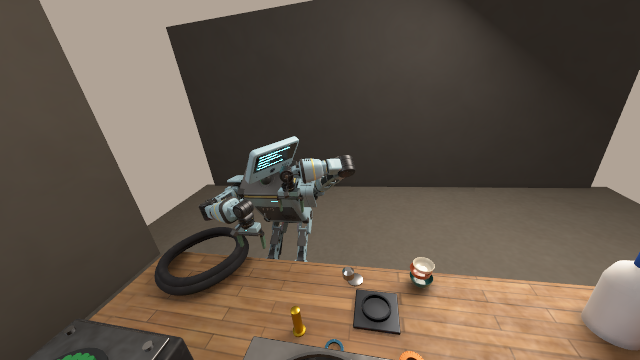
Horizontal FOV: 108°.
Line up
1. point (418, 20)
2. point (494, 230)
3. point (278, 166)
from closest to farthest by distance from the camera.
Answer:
point (278, 166) → point (494, 230) → point (418, 20)

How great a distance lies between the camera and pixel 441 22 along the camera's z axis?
2669mm

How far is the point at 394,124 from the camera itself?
3.238 m

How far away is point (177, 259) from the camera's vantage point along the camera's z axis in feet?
4.644

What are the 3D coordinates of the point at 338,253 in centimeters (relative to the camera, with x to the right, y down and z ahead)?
(18.9, 75.3, 241.6)

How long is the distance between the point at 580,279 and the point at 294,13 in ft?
12.724

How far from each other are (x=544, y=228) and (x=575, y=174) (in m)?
1.243

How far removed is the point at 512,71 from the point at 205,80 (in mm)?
4032

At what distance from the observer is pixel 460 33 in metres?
2.674

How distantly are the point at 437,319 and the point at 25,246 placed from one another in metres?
2.640

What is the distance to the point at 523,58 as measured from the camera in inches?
104.31

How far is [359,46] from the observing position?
9.635 feet

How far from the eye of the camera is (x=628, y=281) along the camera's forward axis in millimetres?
733

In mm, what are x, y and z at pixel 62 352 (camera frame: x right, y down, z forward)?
(-783, 525, 718)

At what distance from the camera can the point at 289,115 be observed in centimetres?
349.8

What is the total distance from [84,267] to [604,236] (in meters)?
4.745

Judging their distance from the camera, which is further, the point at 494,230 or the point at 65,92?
the point at 494,230

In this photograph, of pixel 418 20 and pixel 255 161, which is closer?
pixel 255 161

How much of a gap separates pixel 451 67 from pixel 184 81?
3745mm

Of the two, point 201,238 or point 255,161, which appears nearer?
point 255,161

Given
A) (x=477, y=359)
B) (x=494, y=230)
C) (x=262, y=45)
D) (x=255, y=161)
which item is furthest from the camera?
(x=262, y=45)

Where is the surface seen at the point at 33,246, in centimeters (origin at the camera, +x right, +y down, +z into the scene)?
(-206.2, 47.9, 169.8)

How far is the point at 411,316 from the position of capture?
0.956 meters
